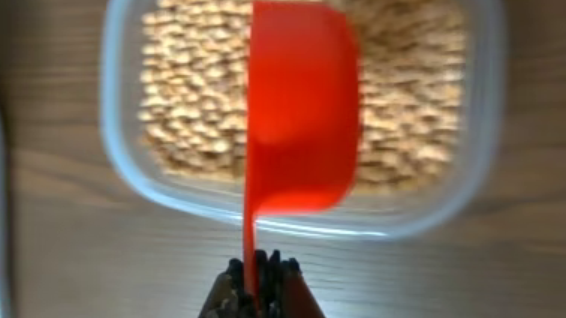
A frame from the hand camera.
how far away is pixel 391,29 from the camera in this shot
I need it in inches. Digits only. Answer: 7.8
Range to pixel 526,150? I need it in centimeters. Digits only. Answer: 23.5
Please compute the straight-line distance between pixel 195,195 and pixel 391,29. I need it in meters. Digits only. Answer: 0.108
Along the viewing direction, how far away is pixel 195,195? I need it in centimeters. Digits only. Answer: 21.1
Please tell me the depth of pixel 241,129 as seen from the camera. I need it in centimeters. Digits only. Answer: 22.2
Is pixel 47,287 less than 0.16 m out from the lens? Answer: No.
